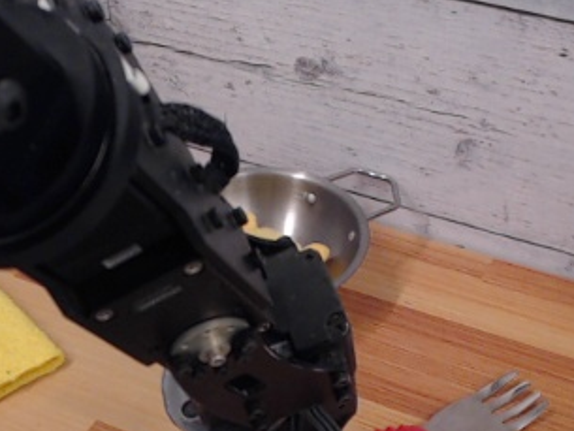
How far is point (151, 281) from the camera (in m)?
0.235
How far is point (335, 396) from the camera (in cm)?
31.1
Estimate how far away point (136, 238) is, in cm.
22.9
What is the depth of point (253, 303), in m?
0.258
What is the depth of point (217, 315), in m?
0.255
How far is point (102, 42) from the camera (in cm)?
20.0
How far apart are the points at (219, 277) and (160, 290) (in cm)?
1.3
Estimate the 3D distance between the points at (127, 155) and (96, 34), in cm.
2.4
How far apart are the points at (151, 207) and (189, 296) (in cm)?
2.8
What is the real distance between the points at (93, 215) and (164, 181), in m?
0.026
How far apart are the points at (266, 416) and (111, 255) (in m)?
0.089
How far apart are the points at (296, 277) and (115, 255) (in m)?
0.082
